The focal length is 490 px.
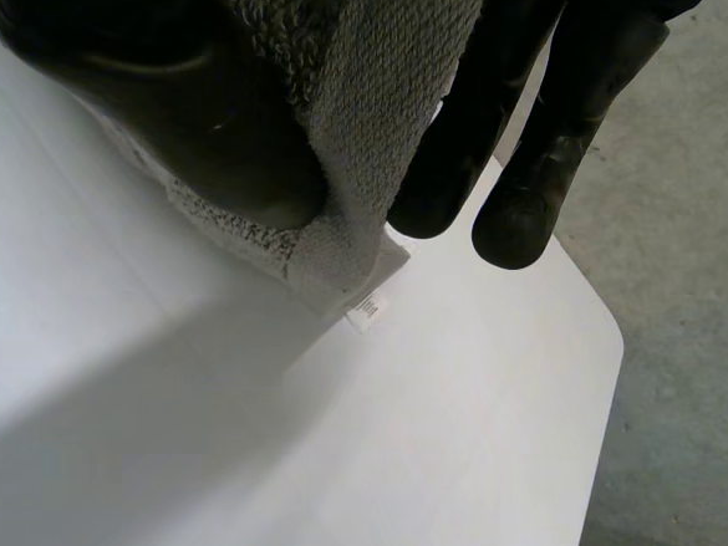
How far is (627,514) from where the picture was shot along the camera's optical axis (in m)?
0.808

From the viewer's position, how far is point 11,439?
7.90 inches

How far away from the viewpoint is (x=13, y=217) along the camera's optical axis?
9.45 inches

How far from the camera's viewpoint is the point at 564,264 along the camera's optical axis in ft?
2.172

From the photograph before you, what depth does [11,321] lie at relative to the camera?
0.720 feet

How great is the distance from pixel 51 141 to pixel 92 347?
124 millimetres

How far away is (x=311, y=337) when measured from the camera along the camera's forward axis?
0.325 metres

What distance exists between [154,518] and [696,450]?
0.762m

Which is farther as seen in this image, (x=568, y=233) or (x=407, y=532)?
(x=568, y=233)

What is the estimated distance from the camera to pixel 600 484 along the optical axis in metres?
0.812

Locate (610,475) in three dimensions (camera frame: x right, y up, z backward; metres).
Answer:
(0.399, -0.329, -0.795)

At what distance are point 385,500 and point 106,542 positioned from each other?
0.160 meters

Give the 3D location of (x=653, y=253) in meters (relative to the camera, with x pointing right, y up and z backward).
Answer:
(0.374, 0.026, -0.633)

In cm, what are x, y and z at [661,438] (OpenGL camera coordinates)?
(43.9, -24.4, -72.4)

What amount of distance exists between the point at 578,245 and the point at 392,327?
1.362ft

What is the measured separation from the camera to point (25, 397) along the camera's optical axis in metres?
0.210

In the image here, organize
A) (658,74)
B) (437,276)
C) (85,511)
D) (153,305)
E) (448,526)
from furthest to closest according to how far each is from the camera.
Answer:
(658,74)
(437,276)
(448,526)
(153,305)
(85,511)

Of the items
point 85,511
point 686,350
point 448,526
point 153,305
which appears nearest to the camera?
point 85,511

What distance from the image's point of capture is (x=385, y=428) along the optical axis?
0.331m

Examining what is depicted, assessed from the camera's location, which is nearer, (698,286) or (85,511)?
(85,511)

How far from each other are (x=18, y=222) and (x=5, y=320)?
53mm

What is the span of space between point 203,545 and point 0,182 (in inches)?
8.14

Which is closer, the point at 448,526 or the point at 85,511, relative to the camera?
the point at 85,511
